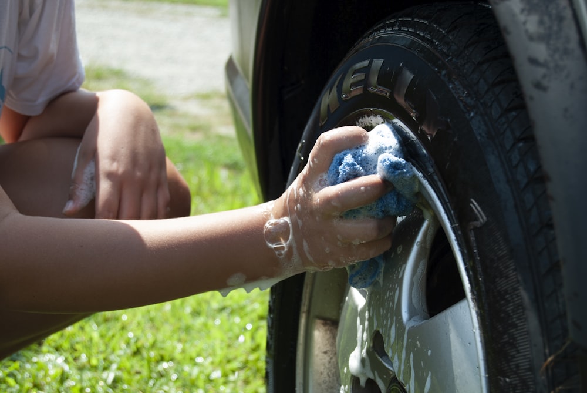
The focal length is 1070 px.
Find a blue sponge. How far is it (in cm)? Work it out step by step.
Location: (387, 205)
Opposite edges: (369, 286), (382, 124)
Apparent size = √((382 − 369)² + (286 − 124)²) = 163 px
Physical size ≈ 11.5 cm
Distance = focal length × physical size ÷ apparent size = 1070 × 11.5 ÷ 163 = 75.5 cm
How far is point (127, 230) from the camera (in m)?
0.797
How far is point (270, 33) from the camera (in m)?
0.949
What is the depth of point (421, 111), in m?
0.718
